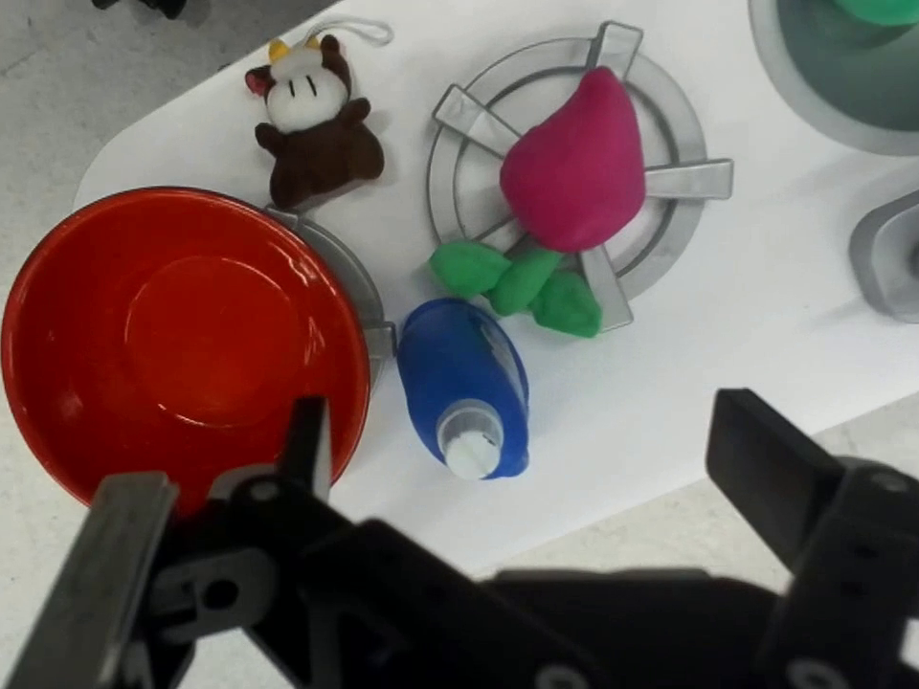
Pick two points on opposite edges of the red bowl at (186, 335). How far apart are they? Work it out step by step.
Real size ~ 15.7 cm
Edges: (5, 388), (351, 306)
Size in pixels = sqrt((351 - 5)**2 + (388 - 306)**2) = 356 px
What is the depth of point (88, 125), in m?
0.814
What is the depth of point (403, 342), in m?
0.337
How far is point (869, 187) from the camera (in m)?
0.336
